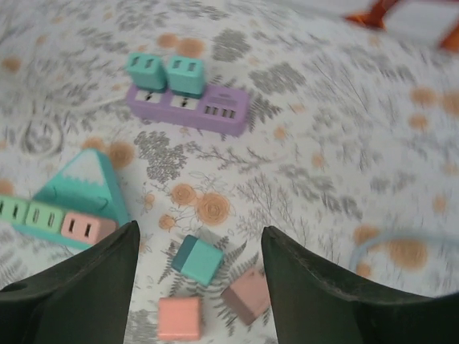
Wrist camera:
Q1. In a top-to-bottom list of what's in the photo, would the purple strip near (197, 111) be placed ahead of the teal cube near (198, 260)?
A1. yes

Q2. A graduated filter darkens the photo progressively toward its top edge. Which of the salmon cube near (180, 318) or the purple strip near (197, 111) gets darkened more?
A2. the purple strip

